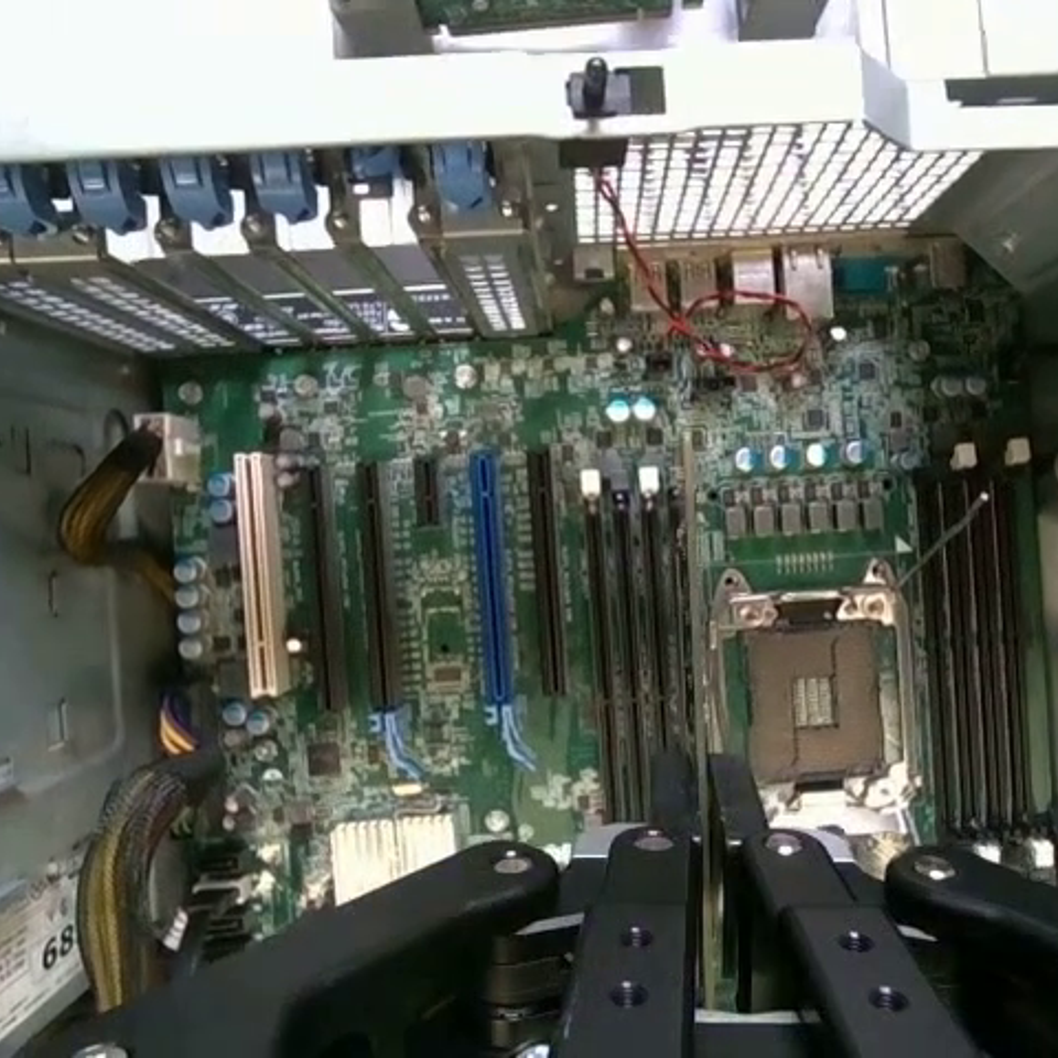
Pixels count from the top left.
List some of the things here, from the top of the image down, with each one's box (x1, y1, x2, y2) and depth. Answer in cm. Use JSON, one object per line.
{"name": "blue plastic clip", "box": [430, 141, 492, 212], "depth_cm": 19.8}
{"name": "blue plastic clip", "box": [346, 145, 399, 181], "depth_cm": 20.2}
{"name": "blue plastic clip", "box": [249, 152, 317, 223], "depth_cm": 19.7}
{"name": "blue plastic clip", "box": [159, 156, 234, 229], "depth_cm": 19.6}
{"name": "blue plastic clip", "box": [66, 161, 148, 234], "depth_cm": 19.7}
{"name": "red wire", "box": [597, 174, 816, 375], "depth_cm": 32.1}
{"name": "green computer motherboard", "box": [165, 267, 1049, 935], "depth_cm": 32.4}
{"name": "black yellow cable bundle", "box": [57, 428, 174, 600], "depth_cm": 24.9}
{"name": "black expansion slot", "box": [527, 447, 569, 697], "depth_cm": 31.9}
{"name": "blue expansion slot", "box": [469, 452, 514, 712], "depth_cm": 31.7}
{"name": "white expansion slot", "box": [234, 454, 291, 697], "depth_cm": 30.5}
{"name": "black RAM slot", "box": [412, 456, 441, 527], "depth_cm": 31.4}
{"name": "black expansion slot", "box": [357, 463, 401, 710], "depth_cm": 31.6}
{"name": "black RAM slot", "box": [302, 467, 350, 712], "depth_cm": 31.4}
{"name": "black RAM slot", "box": [990, 481, 1034, 824], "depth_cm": 33.0}
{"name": "black RAM slot", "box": [613, 489, 661, 807], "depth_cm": 32.4}
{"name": "black RAM slot", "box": [584, 500, 635, 822], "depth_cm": 32.3}
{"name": "black yellow cable bundle", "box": [77, 749, 220, 1012], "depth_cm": 23.8}

